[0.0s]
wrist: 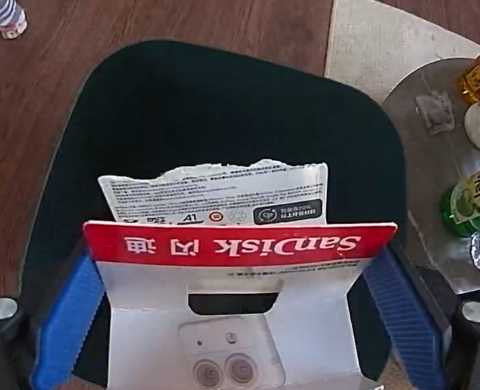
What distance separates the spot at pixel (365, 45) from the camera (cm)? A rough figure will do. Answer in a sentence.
Relative to the camera, the spot at pixel (365, 45) sits at a depth of 64 cm.

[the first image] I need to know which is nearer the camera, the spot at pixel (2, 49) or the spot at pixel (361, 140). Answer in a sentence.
Between the spot at pixel (361, 140) and the spot at pixel (2, 49), the nearer to the camera turns out to be the spot at pixel (361, 140).

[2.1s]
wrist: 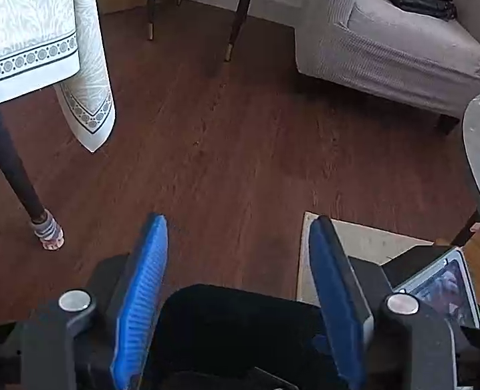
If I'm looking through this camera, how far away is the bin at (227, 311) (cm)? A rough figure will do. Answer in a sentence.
Looking through the camera, the bin at (227, 311) is about 50 cm away.

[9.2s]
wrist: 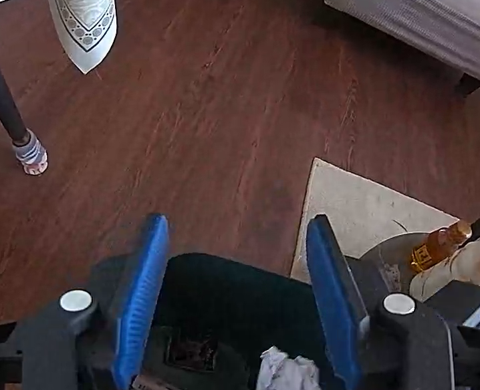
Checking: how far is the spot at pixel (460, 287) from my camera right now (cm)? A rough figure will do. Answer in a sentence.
The camera's distance to the spot at pixel (460, 287) comes out to 18 cm.

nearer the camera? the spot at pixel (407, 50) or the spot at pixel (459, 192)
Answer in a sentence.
Checking the spot at pixel (407, 50) against the spot at pixel (459, 192), the one with less depth is the spot at pixel (459, 192).

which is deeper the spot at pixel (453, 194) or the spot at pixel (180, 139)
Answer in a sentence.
Looking at the spot at pixel (453, 194) and the spot at pixel (180, 139), the one further back is the spot at pixel (453, 194).

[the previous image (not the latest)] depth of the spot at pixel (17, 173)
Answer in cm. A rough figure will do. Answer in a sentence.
The depth of the spot at pixel (17, 173) is 59 cm.

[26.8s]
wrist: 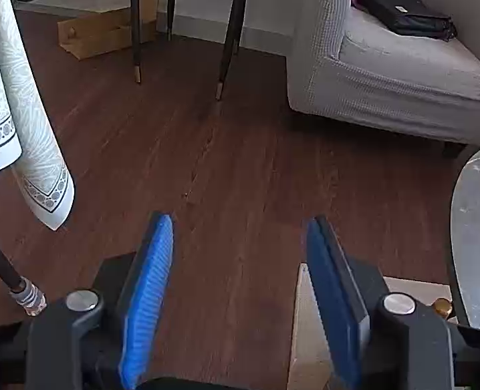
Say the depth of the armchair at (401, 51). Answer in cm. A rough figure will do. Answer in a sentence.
The armchair at (401, 51) appears at a camera distance of 101 cm.

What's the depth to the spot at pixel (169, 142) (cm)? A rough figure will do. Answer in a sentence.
As far as I can tell, the spot at pixel (169, 142) is 116 cm from the camera.

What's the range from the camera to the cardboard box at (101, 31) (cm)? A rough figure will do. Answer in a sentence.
In this image, the depth of the cardboard box at (101, 31) is roughly 158 cm.

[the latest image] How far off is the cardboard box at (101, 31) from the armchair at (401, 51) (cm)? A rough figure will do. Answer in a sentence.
The straight-line distance between the armchair at (401, 51) and the cardboard box at (101, 31) is 123 cm.

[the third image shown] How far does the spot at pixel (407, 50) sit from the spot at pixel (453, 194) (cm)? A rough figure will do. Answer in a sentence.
The spot at pixel (407, 50) lies at a distance from the spot at pixel (453, 194) of about 57 cm.

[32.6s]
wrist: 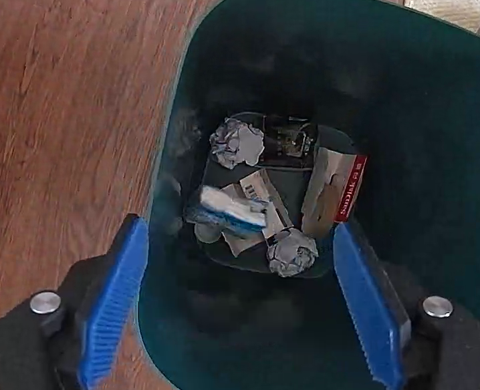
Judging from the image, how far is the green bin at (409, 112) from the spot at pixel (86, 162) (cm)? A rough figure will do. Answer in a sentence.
The Euclidean distance from the green bin at (409, 112) to the spot at pixel (86, 162) measures 35 cm.

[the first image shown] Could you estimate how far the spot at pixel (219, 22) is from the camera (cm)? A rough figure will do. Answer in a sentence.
The spot at pixel (219, 22) lies at roughly 60 cm from the camera.

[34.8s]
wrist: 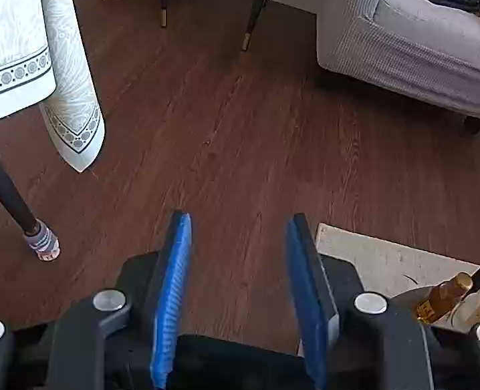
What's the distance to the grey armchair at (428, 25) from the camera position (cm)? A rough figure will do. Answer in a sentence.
The photo places the grey armchair at (428, 25) at a depth of 94 cm.

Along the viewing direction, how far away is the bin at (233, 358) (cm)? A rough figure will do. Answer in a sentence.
Measured from the camera, the bin at (233, 358) is 45 cm away.

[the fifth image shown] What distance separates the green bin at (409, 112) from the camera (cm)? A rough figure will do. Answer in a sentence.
The green bin at (409, 112) appears at a camera distance of 34 cm.

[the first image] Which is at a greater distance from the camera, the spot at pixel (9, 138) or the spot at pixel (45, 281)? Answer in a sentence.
Between the spot at pixel (9, 138) and the spot at pixel (45, 281), the one lying at greater depth is the spot at pixel (9, 138).

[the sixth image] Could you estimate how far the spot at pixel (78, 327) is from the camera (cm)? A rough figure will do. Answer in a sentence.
The camera sees the spot at pixel (78, 327) at a depth of 7 cm.

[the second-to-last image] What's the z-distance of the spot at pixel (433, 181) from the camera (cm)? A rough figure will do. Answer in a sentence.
The photo places the spot at pixel (433, 181) at a depth of 33 cm.

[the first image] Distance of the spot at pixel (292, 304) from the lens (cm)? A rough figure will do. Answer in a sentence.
The spot at pixel (292, 304) is at a depth of 13 cm.

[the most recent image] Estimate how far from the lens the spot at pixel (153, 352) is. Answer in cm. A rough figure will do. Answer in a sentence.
Seen from the camera, the spot at pixel (153, 352) lies at a depth of 8 cm.

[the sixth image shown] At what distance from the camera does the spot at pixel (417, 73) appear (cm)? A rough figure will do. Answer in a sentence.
Measured from the camera, the spot at pixel (417, 73) is 105 cm away.

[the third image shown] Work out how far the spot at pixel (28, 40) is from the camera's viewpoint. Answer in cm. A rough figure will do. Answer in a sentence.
The spot at pixel (28, 40) appears at a camera distance of 80 cm.

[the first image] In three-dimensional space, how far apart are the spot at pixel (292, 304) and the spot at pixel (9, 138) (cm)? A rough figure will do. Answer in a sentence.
In the real scene, the spot at pixel (292, 304) and the spot at pixel (9, 138) are separated by 51 cm, point to point.

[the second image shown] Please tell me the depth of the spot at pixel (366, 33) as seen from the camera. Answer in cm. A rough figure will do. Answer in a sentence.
Relative to the camera, the spot at pixel (366, 33) sits at a depth of 107 cm.

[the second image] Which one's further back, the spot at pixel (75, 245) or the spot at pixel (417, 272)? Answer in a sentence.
Comparing the spot at pixel (417, 272) and the spot at pixel (75, 245), the more distant object is the spot at pixel (75, 245).

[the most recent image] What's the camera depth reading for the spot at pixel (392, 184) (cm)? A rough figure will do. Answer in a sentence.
The camera sees the spot at pixel (392, 184) at a depth of 103 cm.

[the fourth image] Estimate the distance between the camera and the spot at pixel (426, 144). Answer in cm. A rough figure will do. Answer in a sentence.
The spot at pixel (426, 144) lies at roughly 134 cm from the camera.

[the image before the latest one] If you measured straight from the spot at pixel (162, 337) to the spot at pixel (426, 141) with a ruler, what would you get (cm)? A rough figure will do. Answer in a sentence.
Taking depth into account, the spot at pixel (162, 337) and the spot at pixel (426, 141) are 27 cm apart.

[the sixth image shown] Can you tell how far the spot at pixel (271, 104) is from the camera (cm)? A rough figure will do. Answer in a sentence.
Measured from the camera, the spot at pixel (271, 104) is 114 cm away.

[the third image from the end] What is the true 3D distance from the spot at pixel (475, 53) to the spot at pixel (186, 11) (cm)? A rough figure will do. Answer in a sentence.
In the real scene, the spot at pixel (475, 53) and the spot at pixel (186, 11) are separated by 118 cm, point to point.

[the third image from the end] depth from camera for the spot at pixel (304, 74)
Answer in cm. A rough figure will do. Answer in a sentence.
The distance between the lens and the spot at pixel (304, 74) is 111 cm.

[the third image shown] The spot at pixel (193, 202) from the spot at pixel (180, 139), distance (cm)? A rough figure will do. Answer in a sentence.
The Euclidean distance from the spot at pixel (193, 202) to the spot at pixel (180, 139) measures 14 cm.

